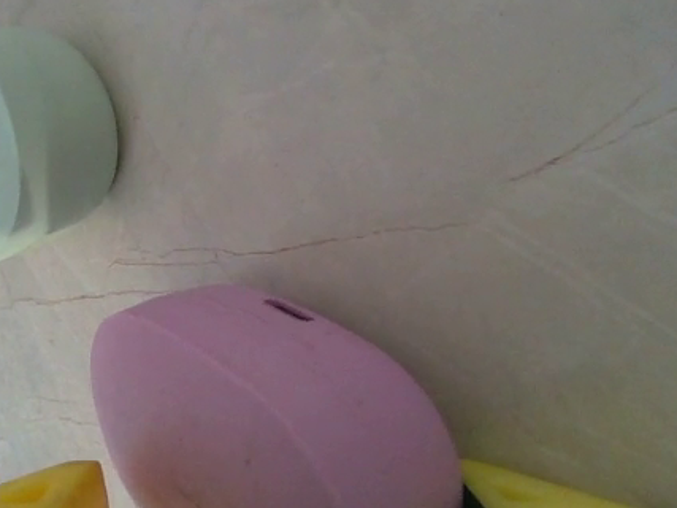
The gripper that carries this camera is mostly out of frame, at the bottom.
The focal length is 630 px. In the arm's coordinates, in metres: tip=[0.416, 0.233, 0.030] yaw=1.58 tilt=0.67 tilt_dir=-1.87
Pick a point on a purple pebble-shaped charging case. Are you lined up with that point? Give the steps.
Purple pebble-shaped charging case: pixel (268, 472)
Spot straight below the gripper: (270, 494)
Offset right in the picture ~ 0.011 m
Offset up in the picture ~ 0.016 m
Picture right, in the arm's axes = (cos(yaw), sin(yaw)) = (cos(1.58), sin(1.58)) = (-0.009, 1.000)
Picture up, in the arm's axes = (-sin(yaw), cos(yaw)) = (-1.000, -0.009)
Move = offset right * picture right + offset up * picture up = 0.011 * (-0.009, 1.000) + 0.016 * (-1.000, -0.009) = (-0.016, 0.011) m
Goal = tip + move = (0.416, 0.233) + (-0.016, 0.011) = (0.400, 0.244) m
Length of the move = sqrt((-0.016)**2 + 0.011**2) = 0.019 m
Lined up (within 0.02 m)? 0.019 < 0.02, so yes
